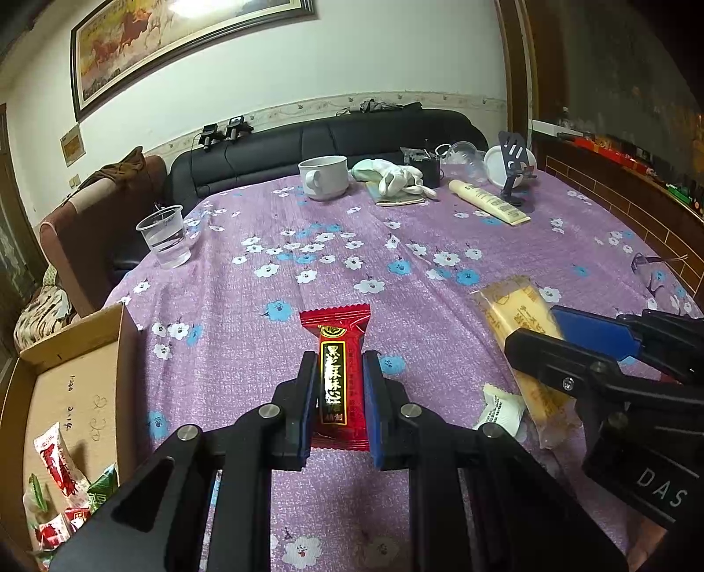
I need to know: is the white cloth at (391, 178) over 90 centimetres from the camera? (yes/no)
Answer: No
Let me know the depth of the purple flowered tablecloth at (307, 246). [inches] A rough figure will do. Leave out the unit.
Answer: 13
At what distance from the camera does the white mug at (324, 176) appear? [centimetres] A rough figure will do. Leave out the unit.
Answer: 42
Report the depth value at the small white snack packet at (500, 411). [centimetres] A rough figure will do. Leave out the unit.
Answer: 13
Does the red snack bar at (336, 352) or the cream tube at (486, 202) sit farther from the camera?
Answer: cream tube
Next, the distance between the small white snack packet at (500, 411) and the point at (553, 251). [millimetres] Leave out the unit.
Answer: 247
